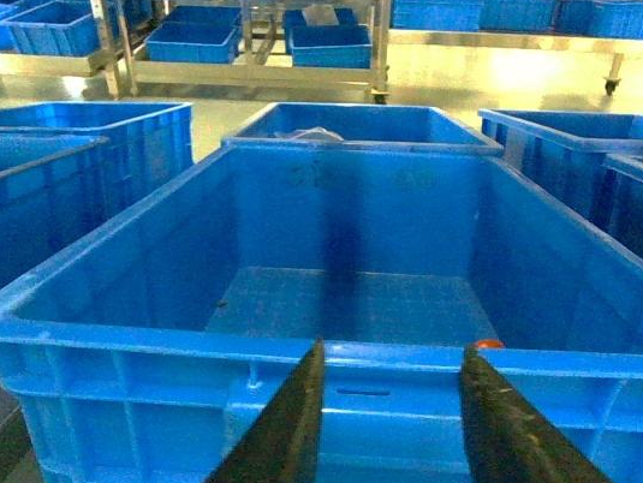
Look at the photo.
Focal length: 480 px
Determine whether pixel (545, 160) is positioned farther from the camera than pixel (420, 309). yes
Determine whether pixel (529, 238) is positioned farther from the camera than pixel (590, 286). yes
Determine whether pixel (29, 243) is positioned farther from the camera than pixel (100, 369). yes
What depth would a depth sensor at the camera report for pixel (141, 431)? Along the camera's viewing axis, pixel (141, 431) is 7.8 inches out.
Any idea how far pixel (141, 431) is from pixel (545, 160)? The Euclidean distance from pixel (141, 431) to pixel (545, 160) measures 25.6 inches.
